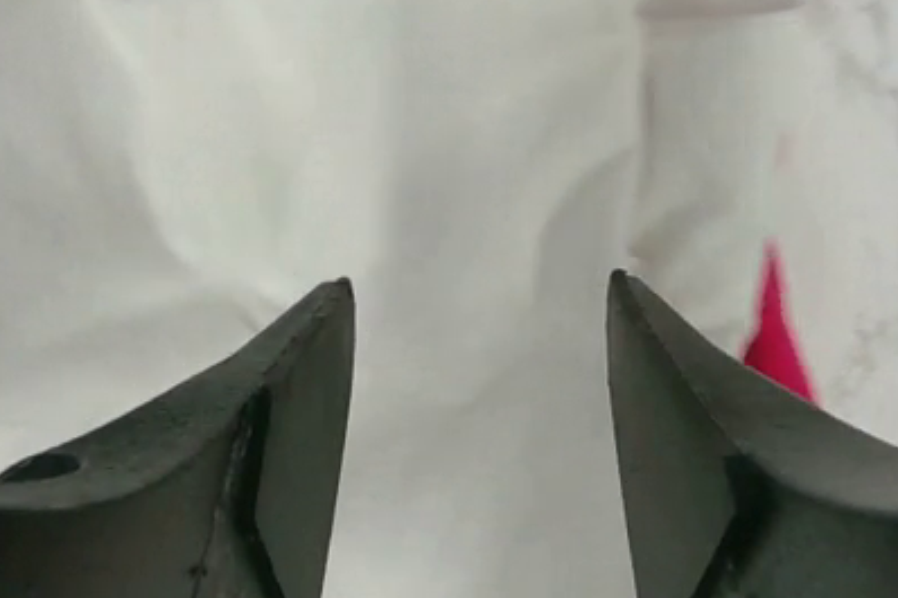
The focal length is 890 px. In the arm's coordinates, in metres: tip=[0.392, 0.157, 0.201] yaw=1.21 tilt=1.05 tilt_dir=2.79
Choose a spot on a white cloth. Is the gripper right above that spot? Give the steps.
White cloth: pixel (64, 150)
Where the gripper would land: (488, 310)
Error right in the image ≈ -0.092 m
Error up in the image ≈ 0.035 m
Image right, in the arm's axes = (cos(yaw), sin(yaw)) = (cos(1.21), sin(1.21)) = (0.353, 0.936)
Image up, in the arm's axes = (-sin(yaw), cos(yaw)) = (-0.936, 0.353)
Move = error right × image right + error up × image up = -0.092 × (0.353, 0.936) + 0.035 × (-0.936, 0.353) = (-0.065, -0.074) m
Target = tip + move = (0.392, 0.157) + (-0.065, -0.074) = (0.327, 0.083) m
Distance to move = √((-0.065)² + (-0.074)²) = 0.098 m
Lined up (within 0.02 m)? 0.098 ≥ 0.02, so no
